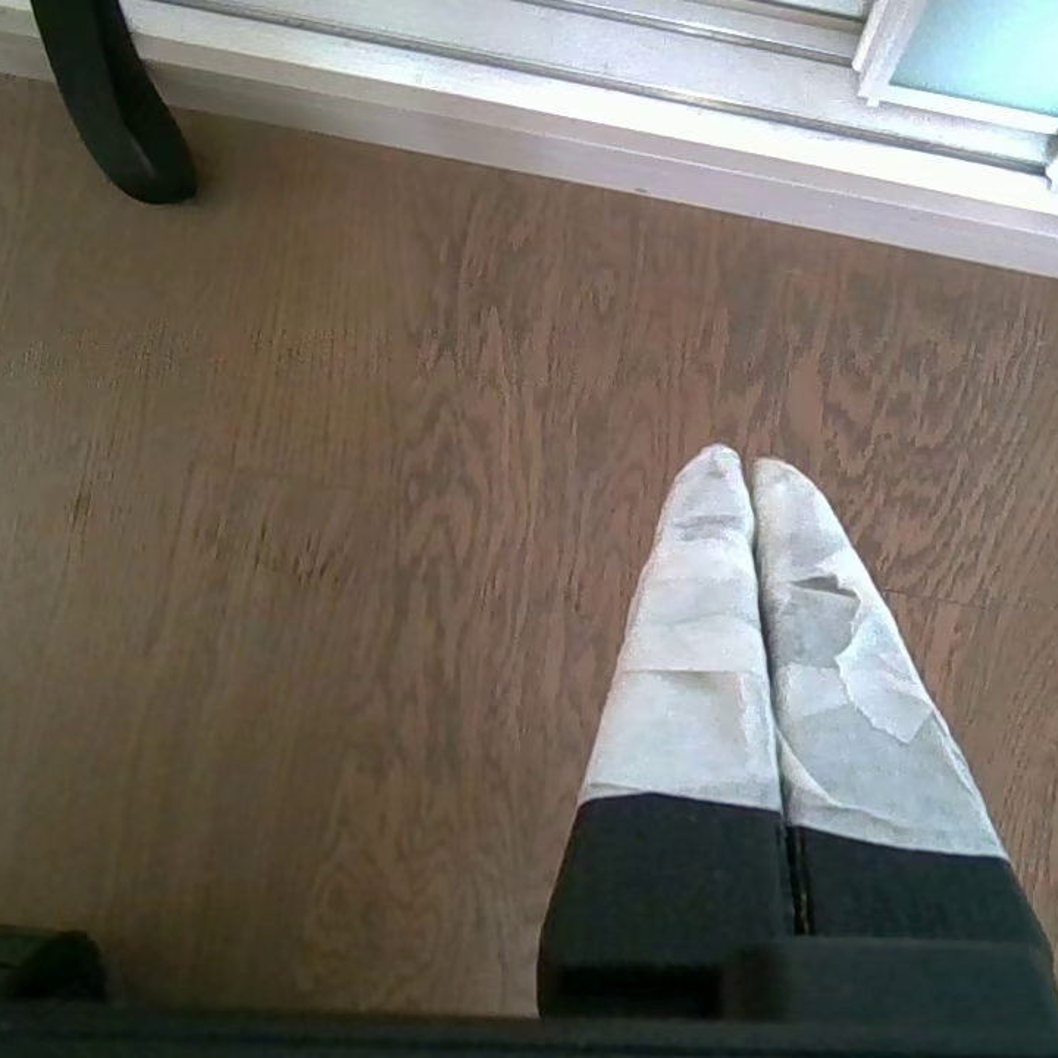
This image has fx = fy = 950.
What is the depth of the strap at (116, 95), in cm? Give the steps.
True span ~ 5.0 cm
Edges: (72, 117), (149, 80)
Span in pixels = sqrt((149 - 72)**2 + (117 - 80)**2) = 85 px
Distance = focal length * true span / span in pixels = 950 * 5.0 / 85 = 55.9 cm
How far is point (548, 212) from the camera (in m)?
0.624
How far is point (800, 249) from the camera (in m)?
0.628
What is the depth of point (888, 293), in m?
0.630
